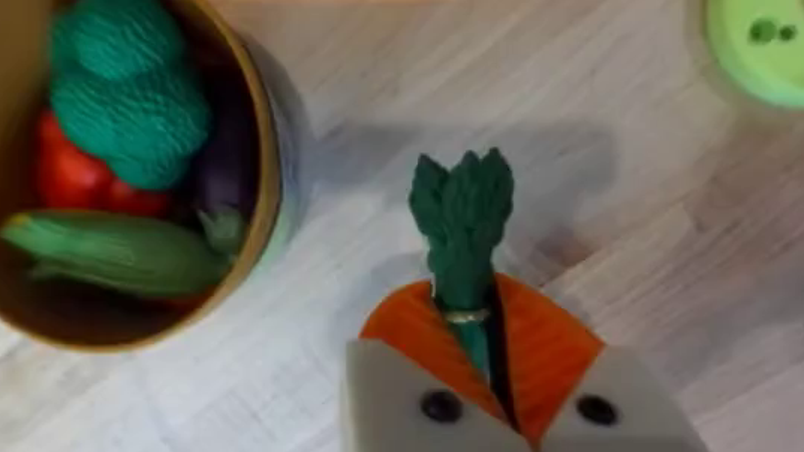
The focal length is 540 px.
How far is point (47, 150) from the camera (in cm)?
23.0
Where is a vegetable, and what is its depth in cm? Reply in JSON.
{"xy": [139, 256], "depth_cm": 22.1}
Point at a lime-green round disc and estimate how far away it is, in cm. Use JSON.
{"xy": [758, 26], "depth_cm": 22.0}
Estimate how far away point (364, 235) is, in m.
0.277
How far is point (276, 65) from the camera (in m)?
0.273
